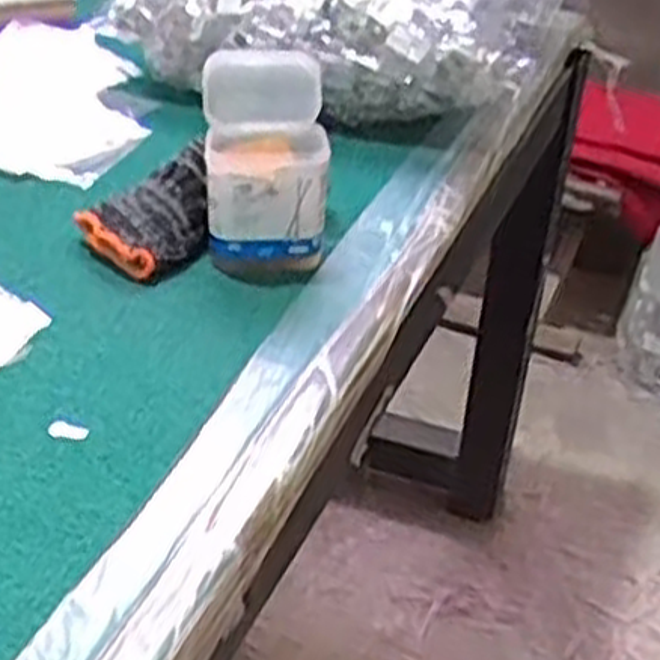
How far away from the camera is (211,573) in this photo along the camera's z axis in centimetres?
43.0

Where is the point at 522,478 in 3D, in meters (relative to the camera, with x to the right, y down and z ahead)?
(0.241, 0.188, 1.417)

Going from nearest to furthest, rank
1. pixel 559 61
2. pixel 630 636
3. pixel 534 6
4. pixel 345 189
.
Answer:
1. pixel 345 189
2. pixel 534 6
3. pixel 559 61
4. pixel 630 636

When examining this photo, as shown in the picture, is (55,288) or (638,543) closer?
(55,288)

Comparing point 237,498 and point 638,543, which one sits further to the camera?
point 638,543

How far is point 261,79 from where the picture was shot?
0.642 m

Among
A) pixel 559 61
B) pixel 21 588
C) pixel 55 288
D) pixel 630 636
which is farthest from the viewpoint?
pixel 630 636

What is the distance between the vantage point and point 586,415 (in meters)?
1.559

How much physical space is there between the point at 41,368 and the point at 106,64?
40.1 centimetres

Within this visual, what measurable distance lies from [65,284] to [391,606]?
714 millimetres

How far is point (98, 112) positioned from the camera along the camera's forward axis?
2.648ft

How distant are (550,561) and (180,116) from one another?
29.71 inches

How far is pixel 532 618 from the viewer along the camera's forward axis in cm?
121.3

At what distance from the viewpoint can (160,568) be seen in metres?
0.429

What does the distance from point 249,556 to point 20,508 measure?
0.317 feet

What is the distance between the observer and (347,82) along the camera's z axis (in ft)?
2.535

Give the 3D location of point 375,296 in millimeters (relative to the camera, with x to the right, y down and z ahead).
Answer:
(25, -18, 620)

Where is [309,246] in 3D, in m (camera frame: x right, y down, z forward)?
(-0.012, -0.046, 0.618)

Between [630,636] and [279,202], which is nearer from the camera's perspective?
[279,202]

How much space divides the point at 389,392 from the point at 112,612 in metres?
0.276

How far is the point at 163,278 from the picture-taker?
2.017 ft

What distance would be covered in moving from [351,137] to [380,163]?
0.049m

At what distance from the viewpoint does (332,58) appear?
0.766m
